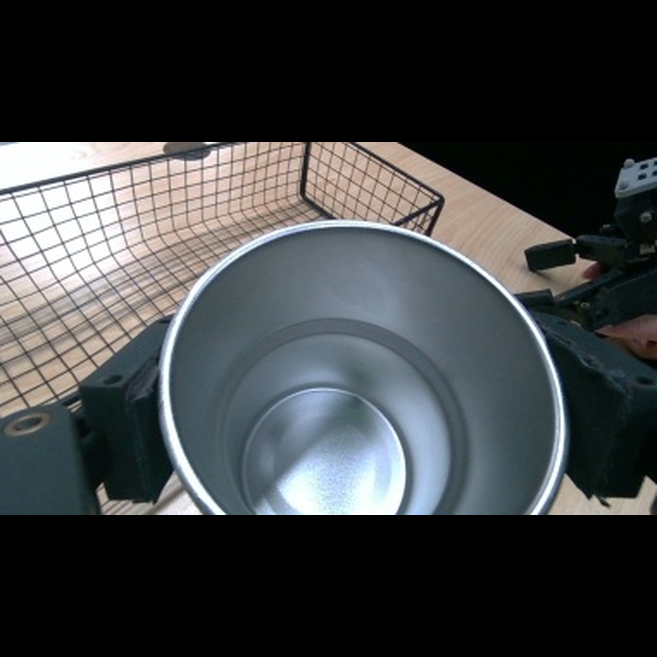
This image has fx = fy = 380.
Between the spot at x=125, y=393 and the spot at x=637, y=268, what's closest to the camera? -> spot at x=125, y=393
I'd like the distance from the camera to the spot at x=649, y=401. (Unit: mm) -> 64
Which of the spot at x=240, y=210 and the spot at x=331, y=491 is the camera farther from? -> spot at x=240, y=210
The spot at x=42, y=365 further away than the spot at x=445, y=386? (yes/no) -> Yes.
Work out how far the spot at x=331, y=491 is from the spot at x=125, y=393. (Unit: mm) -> 64
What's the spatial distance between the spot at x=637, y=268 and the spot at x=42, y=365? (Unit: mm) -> 393
